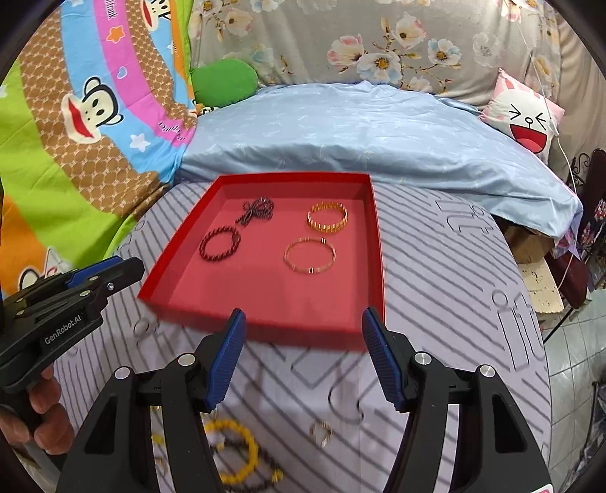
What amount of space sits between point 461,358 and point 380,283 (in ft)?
0.387

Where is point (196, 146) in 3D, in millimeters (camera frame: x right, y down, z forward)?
(-278, -278, 512)

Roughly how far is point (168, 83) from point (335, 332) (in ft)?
2.872

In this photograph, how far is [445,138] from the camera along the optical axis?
1.578 feet

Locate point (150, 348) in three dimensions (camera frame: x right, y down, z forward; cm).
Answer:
(-17.6, 10.6, 21.0)

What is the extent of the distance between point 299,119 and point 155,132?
1.344 feet

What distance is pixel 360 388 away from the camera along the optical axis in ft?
0.578

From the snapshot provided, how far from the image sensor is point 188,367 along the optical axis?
0.069m

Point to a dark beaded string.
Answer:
(258, 211)

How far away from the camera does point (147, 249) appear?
32.2 cm

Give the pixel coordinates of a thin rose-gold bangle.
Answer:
(310, 255)

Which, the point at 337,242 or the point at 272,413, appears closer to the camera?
the point at 272,413

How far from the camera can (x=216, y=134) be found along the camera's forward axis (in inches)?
21.65

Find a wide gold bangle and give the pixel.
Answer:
(328,217)

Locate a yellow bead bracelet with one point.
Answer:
[237, 451]

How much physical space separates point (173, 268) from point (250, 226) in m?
0.126

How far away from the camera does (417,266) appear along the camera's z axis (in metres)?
0.258

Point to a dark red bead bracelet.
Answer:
(220, 245)

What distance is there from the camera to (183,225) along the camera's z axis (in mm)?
277

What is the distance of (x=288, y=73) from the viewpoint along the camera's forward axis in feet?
3.021

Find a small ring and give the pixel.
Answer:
(321, 432)

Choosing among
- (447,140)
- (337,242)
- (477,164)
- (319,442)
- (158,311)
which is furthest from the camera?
(447,140)

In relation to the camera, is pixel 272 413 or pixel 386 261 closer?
pixel 272 413
